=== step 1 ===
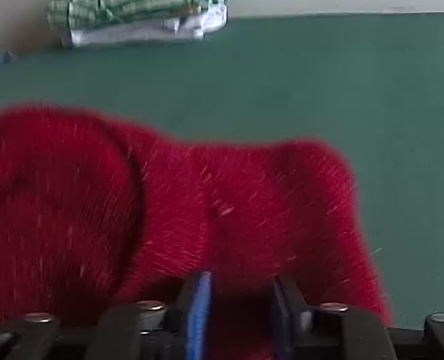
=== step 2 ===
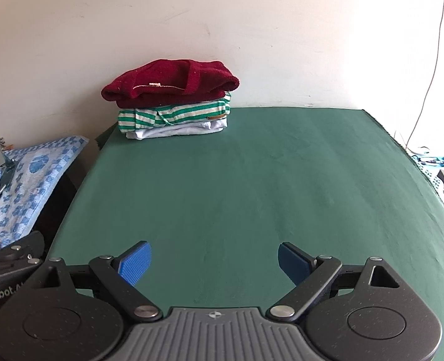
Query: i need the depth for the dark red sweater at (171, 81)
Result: 43.2 centimetres
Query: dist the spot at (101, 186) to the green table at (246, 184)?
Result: 26.2 centimetres
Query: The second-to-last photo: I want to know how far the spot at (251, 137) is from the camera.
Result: 40.8 centimetres
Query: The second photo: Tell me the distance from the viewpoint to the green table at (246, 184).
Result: 39.0 centimetres
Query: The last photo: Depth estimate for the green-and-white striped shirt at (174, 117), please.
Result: 45.9 centimetres
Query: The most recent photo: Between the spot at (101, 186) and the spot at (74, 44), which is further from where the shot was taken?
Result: the spot at (74, 44)
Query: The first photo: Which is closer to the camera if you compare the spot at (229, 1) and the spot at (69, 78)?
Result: the spot at (69, 78)
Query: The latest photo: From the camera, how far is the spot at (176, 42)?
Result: 49.3 centimetres
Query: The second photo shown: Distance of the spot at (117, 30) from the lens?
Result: 45.2 centimetres
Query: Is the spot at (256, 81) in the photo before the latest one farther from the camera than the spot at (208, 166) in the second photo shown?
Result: yes
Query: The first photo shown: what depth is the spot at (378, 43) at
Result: 59.5 centimetres
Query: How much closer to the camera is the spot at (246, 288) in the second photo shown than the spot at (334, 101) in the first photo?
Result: 19.8 centimetres
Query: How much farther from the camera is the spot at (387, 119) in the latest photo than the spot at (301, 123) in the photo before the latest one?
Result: 21.4 centimetres
